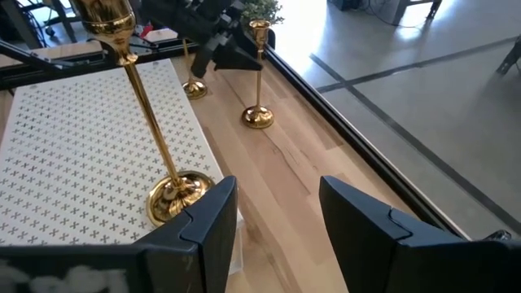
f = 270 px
What is the Euclidean distance from the gripper fingertips to the brass holder near (257, 116)? No need to be exact. Tell me briefly.
=> The fingertips are 430 millimetres from the brass holder near (257, 116).
